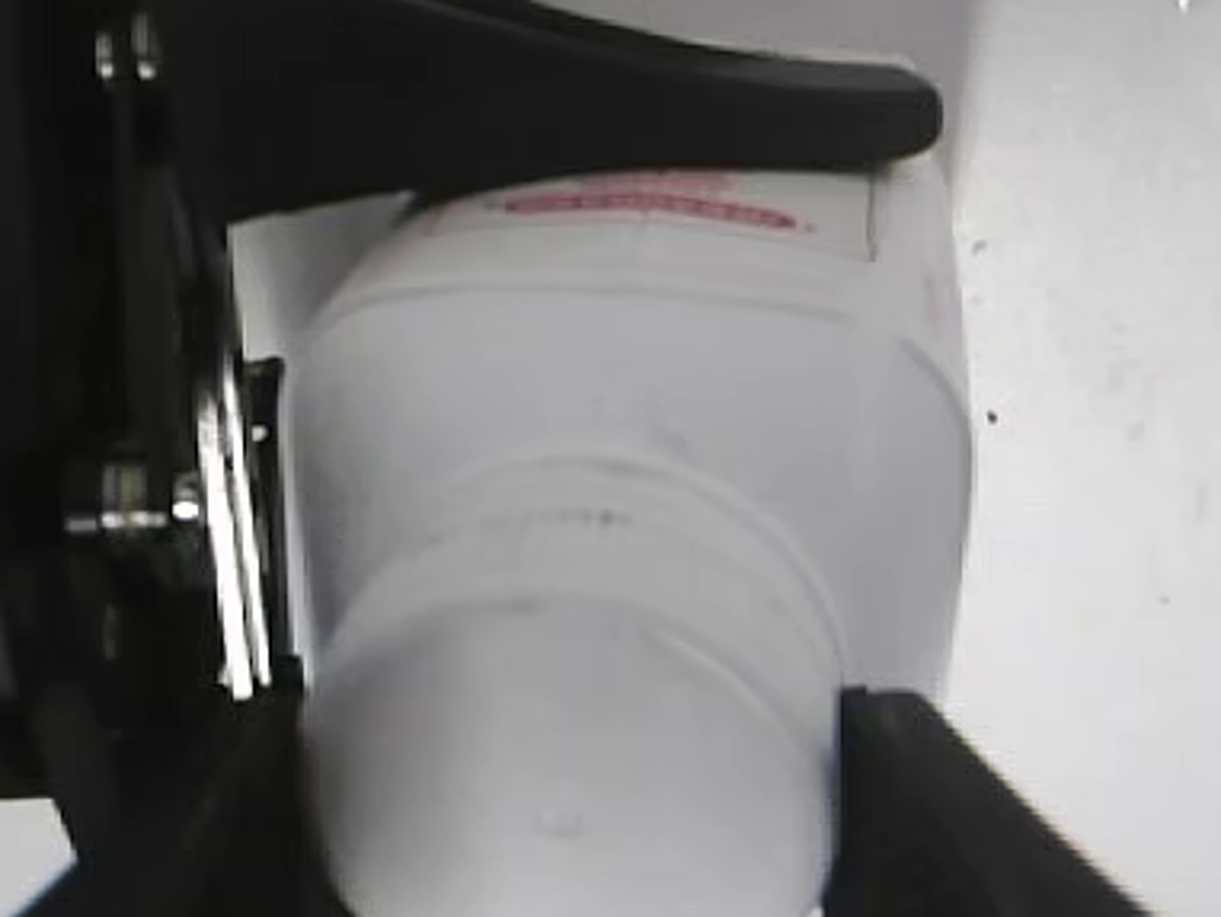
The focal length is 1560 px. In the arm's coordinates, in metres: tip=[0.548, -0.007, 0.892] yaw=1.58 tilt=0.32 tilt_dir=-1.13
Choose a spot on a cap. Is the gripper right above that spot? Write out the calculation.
Cap: at (564, 800)
Going straight down, the gripper lands at: (574, 813)
Gap right in the image ≈ 0.002 m
Gap up in the image ≈ 0.013 m
Image right, in the arm's axes = (cos(yaw), sin(yaw)) = (cos(1.58), sin(1.58)) = (-0.009, 1.000)
Image up, in the arm's axes = (-sin(yaw), cos(yaw)) = (-1.000, -0.009)
Move = gap right × image right + gap up × image up = 0.002 × (-0.009, 1.000) + 0.013 × (-1.000, -0.009) = (-0.013, 0.002) m
Goal = tip + move = (0.548, -0.007) + (-0.013, 0.002) = (0.535, -0.005) m
Distance to move = √((-0.013)² + 0.002²) = 0.013 m
Lined up (within 0.02 m)? 0.013 < 0.02, so yes
